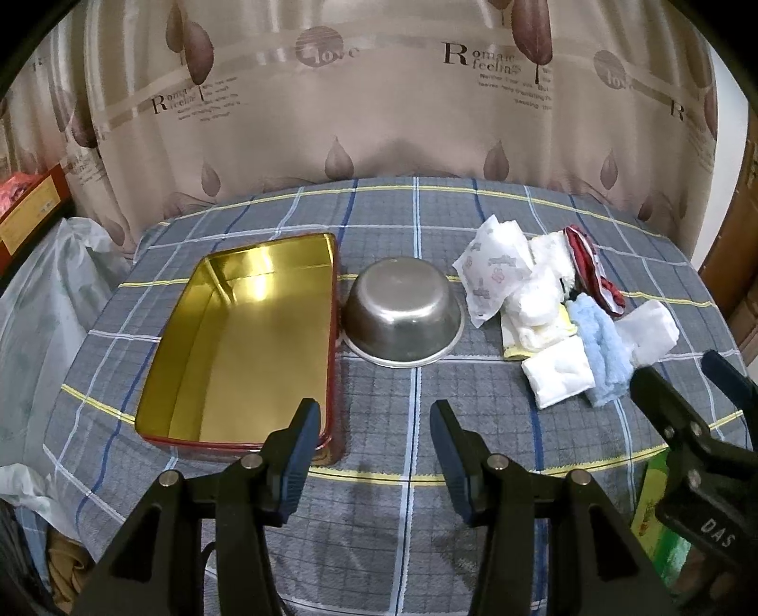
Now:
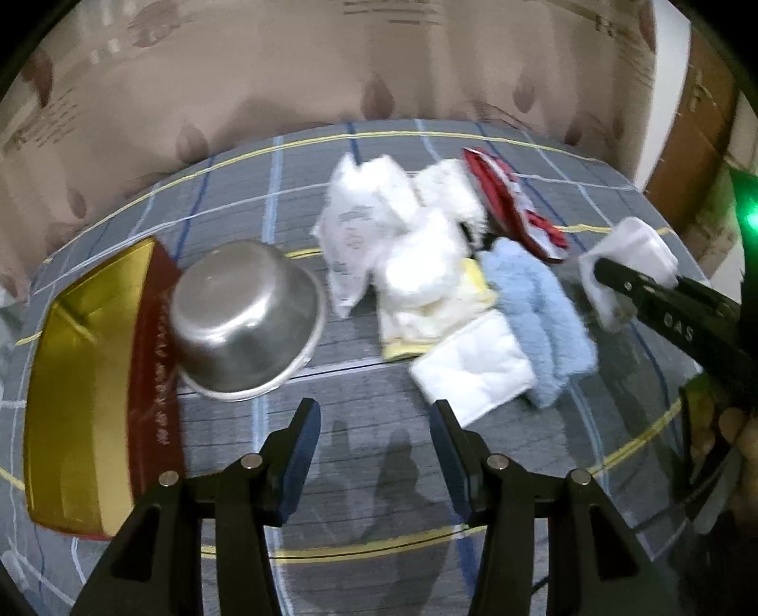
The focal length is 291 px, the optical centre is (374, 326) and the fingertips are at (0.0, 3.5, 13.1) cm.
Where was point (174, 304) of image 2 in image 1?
[362, 289]
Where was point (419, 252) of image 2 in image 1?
[539, 293]
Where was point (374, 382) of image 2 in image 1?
[496, 371]
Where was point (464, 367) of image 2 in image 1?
[554, 367]
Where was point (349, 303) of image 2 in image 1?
[484, 318]
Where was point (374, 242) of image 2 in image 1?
[513, 281]
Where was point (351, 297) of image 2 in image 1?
[486, 314]
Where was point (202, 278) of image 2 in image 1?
[386, 276]
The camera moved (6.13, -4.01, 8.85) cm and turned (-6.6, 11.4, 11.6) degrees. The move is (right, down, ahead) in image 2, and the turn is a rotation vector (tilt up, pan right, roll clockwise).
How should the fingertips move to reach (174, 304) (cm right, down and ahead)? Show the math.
In image 1: (362, 289)
Lens distortion: too large to triangulate
Depth ≈ 15.9 cm
Right of the camera ≈ -13.2 cm
Down from the camera ≈ -1.4 cm
Offset = (right, down, depth) − fingertips = (-13.2, -1.4, 15.9) − (0.0, 3.5, 13.1) = (-13.2, -4.9, 2.8) cm
Between the fingers? no
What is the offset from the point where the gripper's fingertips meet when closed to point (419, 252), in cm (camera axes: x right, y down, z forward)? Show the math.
In image 1: (539, 293)
Lens distortion: too large to triangulate
Depth ≈ 15.2 cm
Right of the camera ≈ 2.5 cm
Down from the camera ≈ -4.0 cm
Offset = (right, down, depth) − fingertips = (2.5, -4.0, 15.2) − (0.0, 3.5, 13.1) = (2.5, -7.5, 2.1) cm
Between the fingers? no
